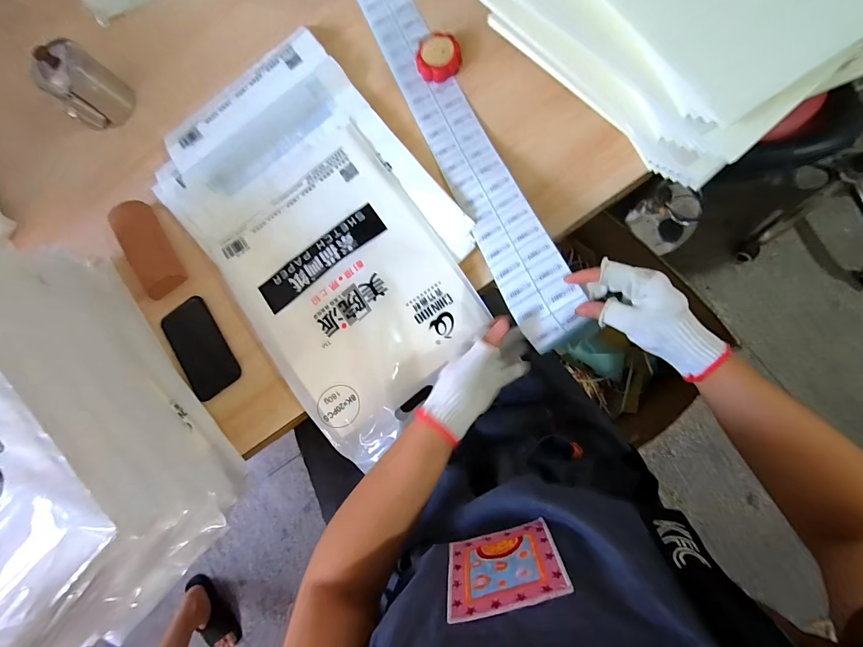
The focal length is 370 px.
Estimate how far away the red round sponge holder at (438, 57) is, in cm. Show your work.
Edges: (438, 32), (438, 83)
True span ≈ 7.6 cm
Span in the image = 83 - 32 = 51 px
Depth = focal length × true span / span in the image = 370 × 7.6 / 51 = 55.1 cm
